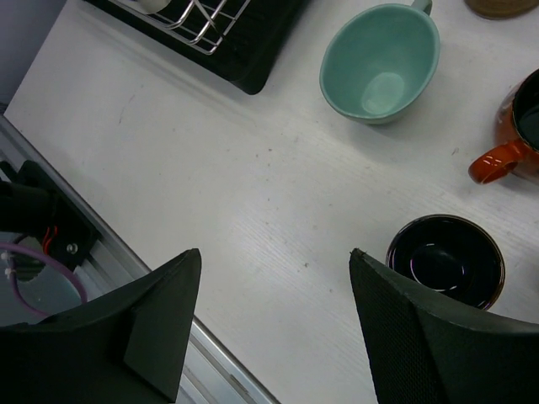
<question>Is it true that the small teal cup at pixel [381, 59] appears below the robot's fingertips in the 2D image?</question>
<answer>no</answer>
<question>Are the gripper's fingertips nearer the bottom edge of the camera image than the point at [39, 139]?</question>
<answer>yes</answer>
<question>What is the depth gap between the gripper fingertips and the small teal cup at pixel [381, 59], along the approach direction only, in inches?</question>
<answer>8.1 in</answer>
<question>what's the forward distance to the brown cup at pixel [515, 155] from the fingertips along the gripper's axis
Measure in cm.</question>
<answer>7.8 cm</answer>
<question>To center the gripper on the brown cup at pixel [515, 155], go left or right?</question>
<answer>right</answer>
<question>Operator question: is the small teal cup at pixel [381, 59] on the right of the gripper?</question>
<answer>yes</answer>
